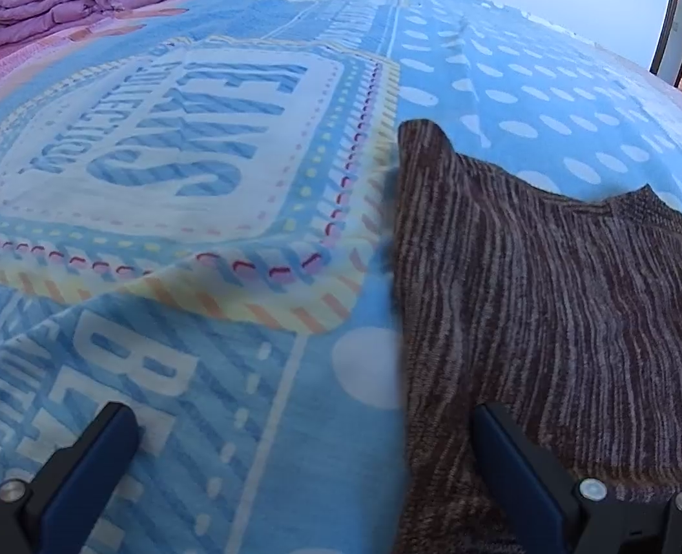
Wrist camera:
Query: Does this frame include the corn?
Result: no
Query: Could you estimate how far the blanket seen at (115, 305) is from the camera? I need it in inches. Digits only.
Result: 4.7
